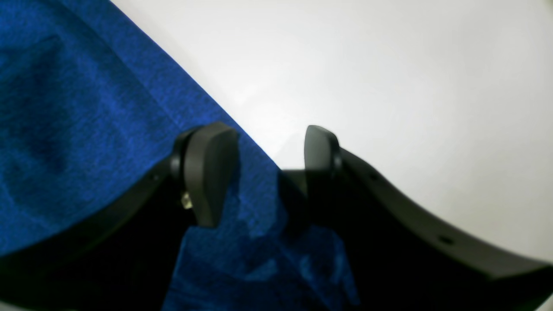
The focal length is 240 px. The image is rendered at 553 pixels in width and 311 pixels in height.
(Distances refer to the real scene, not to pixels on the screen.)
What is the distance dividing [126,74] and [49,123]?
6.1 cm

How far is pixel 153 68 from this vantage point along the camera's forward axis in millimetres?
142

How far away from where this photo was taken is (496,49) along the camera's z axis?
136 millimetres

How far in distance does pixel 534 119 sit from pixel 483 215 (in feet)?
0.21

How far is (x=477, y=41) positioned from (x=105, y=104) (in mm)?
224

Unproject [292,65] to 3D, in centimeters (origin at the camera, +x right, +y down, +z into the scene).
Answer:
(1.1, -5.4, 14.0)

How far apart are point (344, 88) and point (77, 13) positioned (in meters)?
0.17

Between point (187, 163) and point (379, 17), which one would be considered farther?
point (379, 17)

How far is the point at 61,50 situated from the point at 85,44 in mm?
17

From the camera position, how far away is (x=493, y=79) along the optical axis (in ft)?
0.45

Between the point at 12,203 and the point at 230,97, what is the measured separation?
0.503ft

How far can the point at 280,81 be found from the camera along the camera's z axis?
140 millimetres

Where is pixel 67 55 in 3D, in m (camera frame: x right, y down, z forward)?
(-0.128, -0.063, 0.145)

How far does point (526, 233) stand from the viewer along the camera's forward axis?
13.1 cm

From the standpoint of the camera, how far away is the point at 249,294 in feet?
0.44

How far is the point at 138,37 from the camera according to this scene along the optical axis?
0.468ft

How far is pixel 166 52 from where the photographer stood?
144mm

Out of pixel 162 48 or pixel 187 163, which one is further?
pixel 162 48

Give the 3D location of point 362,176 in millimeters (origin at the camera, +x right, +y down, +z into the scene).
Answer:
(29, 7, 78)

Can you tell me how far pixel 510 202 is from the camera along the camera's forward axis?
0.13 metres

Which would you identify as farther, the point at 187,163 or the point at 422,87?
the point at 422,87
